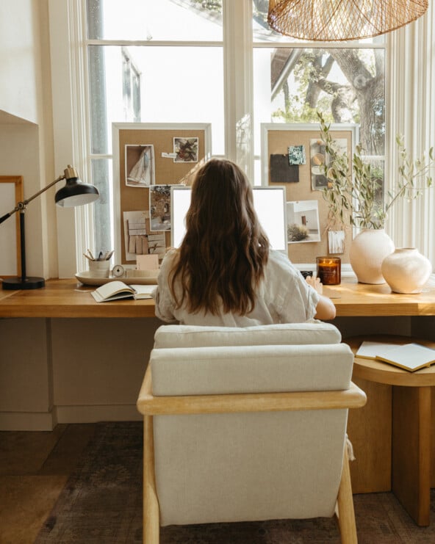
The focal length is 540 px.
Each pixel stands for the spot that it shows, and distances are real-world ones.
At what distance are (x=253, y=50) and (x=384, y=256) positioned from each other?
127 cm

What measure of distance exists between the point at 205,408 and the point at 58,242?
176 centimetres

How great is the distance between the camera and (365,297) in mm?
2225

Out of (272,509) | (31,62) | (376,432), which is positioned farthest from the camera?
(31,62)

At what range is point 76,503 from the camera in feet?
6.84

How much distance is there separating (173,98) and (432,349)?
1763mm

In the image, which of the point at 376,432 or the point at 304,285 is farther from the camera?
the point at 376,432

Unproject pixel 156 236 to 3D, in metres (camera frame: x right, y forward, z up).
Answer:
(-0.31, 2.74, 0.18)

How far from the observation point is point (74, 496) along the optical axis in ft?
7.00

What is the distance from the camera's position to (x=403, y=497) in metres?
2.06

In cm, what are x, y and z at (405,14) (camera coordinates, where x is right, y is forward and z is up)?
(68, 195, 93)

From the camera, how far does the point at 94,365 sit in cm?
284

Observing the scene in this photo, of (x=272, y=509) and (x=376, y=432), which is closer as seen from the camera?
(x=272, y=509)

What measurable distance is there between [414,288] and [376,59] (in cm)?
131

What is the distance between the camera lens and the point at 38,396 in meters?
2.74

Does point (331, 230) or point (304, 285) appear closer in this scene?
point (304, 285)

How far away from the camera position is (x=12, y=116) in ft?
7.70

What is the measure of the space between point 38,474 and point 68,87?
1.82 meters

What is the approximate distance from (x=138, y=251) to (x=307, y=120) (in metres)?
1.12

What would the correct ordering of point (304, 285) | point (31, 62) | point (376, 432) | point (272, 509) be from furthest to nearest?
point (31, 62)
point (376, 432)
point (304, 285)
point (272, 509)

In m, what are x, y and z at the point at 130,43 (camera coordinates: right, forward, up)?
(-0.45, 2.78, 1.17)

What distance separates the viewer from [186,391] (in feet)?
4.17

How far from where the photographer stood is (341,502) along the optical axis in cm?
140
